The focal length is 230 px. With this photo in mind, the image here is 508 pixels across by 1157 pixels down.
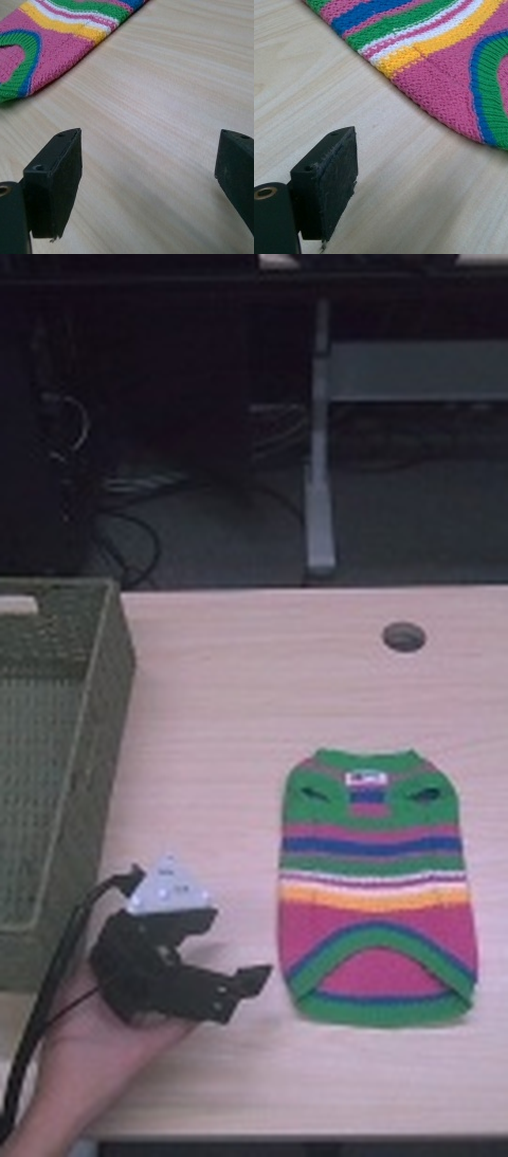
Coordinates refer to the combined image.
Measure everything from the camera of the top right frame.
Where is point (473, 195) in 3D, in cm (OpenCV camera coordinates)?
(5.2, 3.8, 12.2)

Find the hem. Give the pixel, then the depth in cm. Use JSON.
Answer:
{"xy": [503, 79], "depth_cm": 16.0}

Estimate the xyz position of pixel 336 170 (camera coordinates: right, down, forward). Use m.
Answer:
(-0.014, 0.014, 0.078)

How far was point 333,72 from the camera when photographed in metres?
0.158

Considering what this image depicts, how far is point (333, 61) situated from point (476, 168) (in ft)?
0.385

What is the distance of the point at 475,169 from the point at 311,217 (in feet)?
0.316

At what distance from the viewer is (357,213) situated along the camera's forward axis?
0.117 m

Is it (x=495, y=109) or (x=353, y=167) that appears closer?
(x=353, y=167)

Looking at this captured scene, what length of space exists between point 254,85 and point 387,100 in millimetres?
80

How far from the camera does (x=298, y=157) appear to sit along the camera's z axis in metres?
0.129

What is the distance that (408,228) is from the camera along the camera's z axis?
0.114 m

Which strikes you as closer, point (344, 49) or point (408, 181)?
point (408, 181)

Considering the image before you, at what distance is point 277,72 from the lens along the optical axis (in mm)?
156

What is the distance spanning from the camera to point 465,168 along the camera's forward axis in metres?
0.130

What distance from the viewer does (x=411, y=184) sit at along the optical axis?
124 millimetres

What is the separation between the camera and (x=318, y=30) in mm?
176

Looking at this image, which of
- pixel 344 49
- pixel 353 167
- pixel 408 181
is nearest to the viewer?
pixel 353 167

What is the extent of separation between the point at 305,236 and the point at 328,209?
10 millimetres
